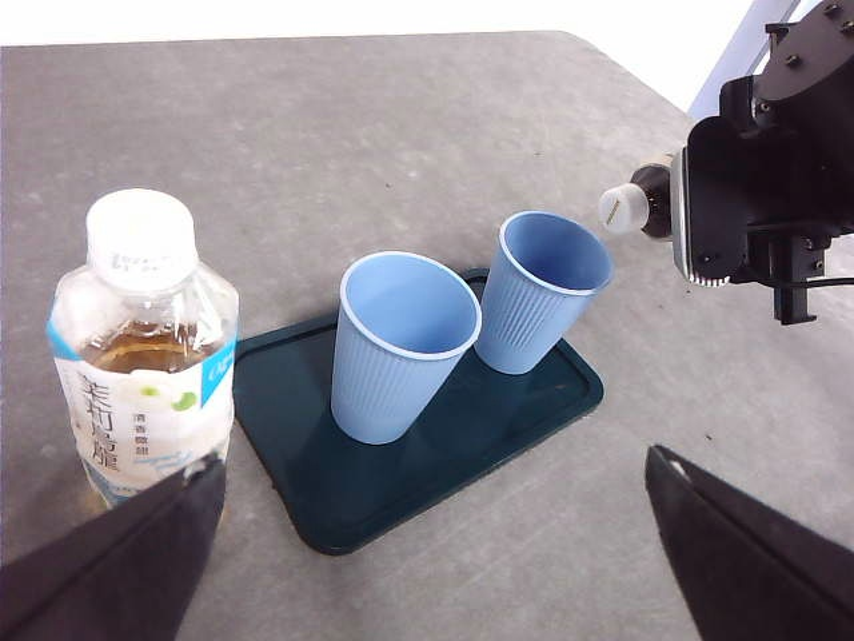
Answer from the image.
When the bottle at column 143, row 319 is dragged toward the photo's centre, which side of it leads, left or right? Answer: Right.
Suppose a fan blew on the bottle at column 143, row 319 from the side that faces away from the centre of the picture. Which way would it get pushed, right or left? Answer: Right.
